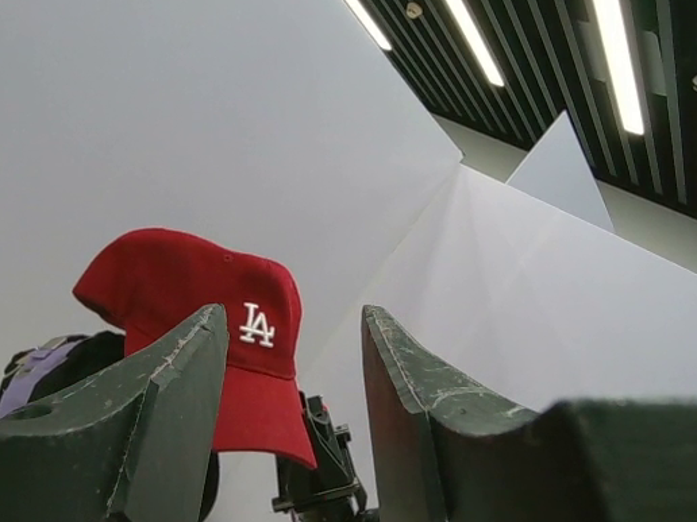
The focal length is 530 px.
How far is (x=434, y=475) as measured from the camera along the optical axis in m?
0.064

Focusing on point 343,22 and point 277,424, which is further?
point 343,22

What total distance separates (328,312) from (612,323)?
1.691 ft

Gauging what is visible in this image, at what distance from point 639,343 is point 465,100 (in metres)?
3.210

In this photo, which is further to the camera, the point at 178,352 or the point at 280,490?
the point at 280,490

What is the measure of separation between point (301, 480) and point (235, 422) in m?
0.128

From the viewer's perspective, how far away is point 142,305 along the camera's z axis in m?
0.408

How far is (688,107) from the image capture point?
2499 mm

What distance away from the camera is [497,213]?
102.2 cm

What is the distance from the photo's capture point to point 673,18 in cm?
206.5

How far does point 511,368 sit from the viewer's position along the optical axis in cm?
91.4

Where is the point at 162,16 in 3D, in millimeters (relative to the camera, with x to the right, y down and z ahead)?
(-228, -301, 632)

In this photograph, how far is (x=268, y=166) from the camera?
835 mm

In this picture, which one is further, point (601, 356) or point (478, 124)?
point (478, 124)

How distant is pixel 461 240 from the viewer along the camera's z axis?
3.433 feet

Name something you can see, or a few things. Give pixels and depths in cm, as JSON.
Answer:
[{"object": "lavender hat", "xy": [31, 366], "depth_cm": 45.0}]

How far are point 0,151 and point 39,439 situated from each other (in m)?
0.678

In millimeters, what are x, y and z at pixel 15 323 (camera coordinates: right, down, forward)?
(-462, 86, 701)
